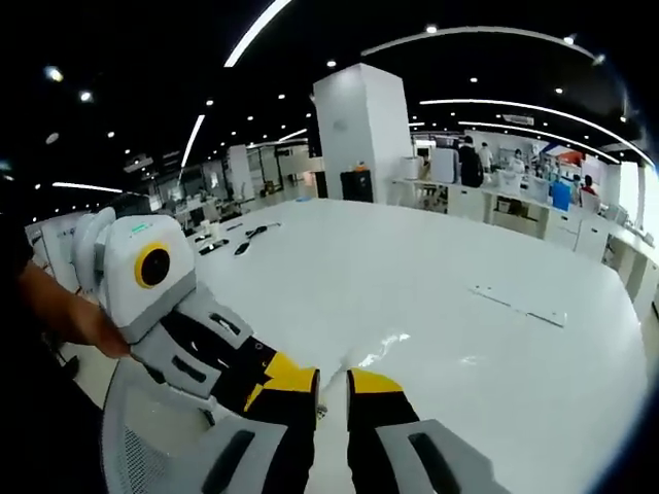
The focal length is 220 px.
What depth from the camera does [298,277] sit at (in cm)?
62.5

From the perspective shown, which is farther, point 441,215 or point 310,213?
point 310,213

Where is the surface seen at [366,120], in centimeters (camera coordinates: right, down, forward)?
(43.5, -174.0, 216.1)

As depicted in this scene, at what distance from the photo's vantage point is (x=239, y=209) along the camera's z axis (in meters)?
5.207

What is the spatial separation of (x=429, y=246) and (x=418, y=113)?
5722 millimetres

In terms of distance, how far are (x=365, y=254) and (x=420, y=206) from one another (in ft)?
10.033

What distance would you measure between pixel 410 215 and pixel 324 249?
55.0 centimetres

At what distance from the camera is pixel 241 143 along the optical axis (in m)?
5.376

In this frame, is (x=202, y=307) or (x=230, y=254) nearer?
(x=202, y=307)

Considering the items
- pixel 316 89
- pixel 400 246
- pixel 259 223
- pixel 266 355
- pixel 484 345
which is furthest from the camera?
pixel 316 89

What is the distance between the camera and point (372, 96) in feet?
6.699

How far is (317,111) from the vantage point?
8.479ft

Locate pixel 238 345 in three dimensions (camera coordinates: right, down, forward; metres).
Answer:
(-0.063, 0.055, 0.135)

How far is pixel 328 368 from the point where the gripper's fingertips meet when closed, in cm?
23.9

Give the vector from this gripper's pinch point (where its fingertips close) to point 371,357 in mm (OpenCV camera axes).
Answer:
(60, 102, 219)

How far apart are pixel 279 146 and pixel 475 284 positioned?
6.590 metres

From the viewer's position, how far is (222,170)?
5518 mm

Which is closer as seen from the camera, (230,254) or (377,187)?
(230,254)

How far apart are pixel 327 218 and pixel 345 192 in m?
1.639

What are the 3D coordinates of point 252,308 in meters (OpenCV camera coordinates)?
(-0.192, 0.106, 0.514)

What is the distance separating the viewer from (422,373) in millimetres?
296

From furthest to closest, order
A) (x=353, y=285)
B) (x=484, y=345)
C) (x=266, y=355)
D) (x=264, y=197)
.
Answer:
(x=264, y=197) > (x=353, y=285) > (x=484, y=345) > (x=266, y=355)

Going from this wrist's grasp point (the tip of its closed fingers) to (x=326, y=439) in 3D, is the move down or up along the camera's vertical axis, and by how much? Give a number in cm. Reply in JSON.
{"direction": "down", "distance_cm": 17.6}

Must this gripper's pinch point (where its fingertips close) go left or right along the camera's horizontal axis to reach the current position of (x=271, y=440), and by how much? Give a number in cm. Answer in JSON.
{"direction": "left", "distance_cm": 2.9}

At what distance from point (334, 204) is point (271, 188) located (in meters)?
5.029

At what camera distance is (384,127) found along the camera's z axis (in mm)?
2294

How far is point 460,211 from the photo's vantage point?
191.5cm
